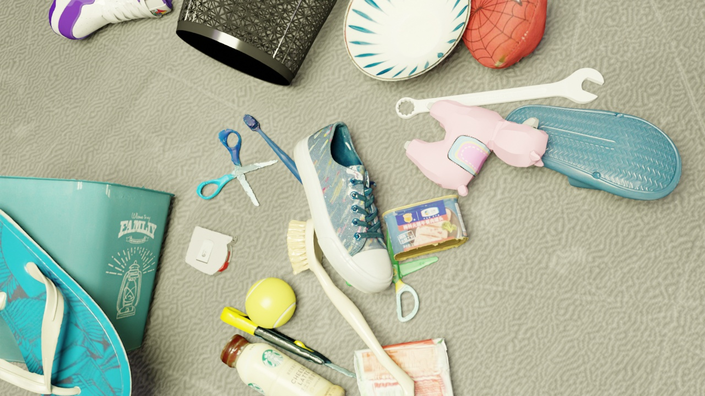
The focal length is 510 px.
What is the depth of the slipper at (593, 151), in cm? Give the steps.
Edges: (506, 119), (681, 158)
True size across the line of sight ≈ 22.3 cm
Apparent size = √((681 - 506)² + (158 - 119)²) = 179 px
Distance from the camera = focal length · true size / apparent size = 510 · 22.3 / 179 = 63.5 cm
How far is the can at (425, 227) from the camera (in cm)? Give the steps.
Edges: (387, 234), (461, 214)
True size across the line of sight ≈ 9.8 cm
Apparent size = √((461 - 387)² + (234 - 214)²) = 77 px
Distance from the camera = focal length · true size / apparent size = 510 · 9.8 / 77 = 64.9 cm
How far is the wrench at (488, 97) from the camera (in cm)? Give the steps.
Edges: (399, 116), (604, 82)
True size across the line of sight ≈ 28.3 cm
Apparent size = √((604 - 399)² + (116 - 82)²) = 208 px
Distance from the camera = focal length · true size / apparent size = 510 · 28.3 / 208 = 69.4 cm
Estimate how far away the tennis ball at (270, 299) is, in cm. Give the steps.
Edges: (245, 302), (296, 302)
True size across the line of sight ≈ 6.7 cm
Apparent size = 296 - 245 = 51 px
Distance from the camera = focal length · true size / apparent size = 510 · 6.7 / 51 = 67.0 cm
